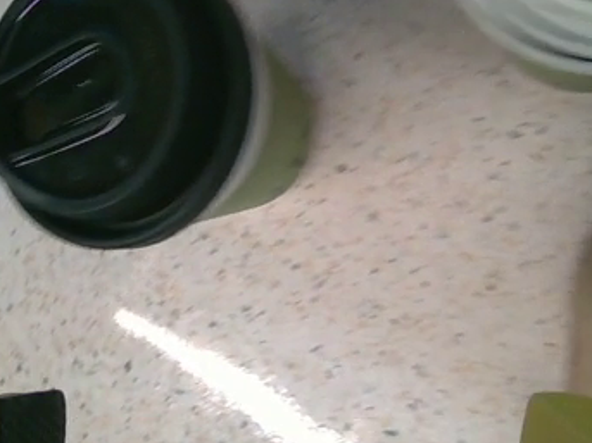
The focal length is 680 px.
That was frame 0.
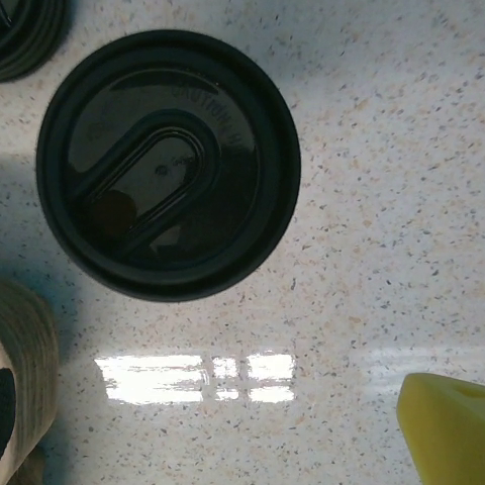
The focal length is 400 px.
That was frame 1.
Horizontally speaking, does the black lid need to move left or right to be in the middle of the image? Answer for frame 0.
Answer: Right.
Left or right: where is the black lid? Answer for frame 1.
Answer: Left.
